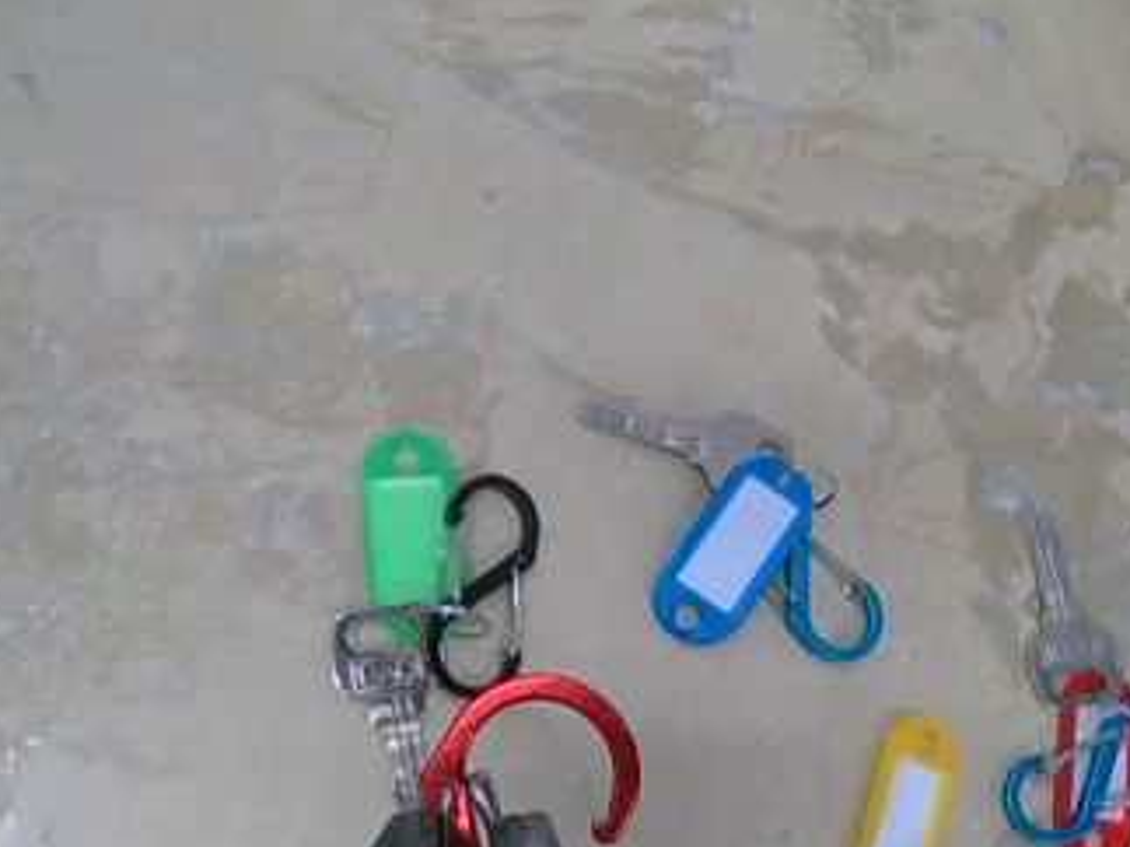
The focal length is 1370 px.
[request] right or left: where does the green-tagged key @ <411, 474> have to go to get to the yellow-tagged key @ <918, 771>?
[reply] right
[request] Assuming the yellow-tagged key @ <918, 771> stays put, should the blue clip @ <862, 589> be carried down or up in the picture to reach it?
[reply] down
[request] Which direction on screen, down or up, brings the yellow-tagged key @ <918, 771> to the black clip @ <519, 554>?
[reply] up
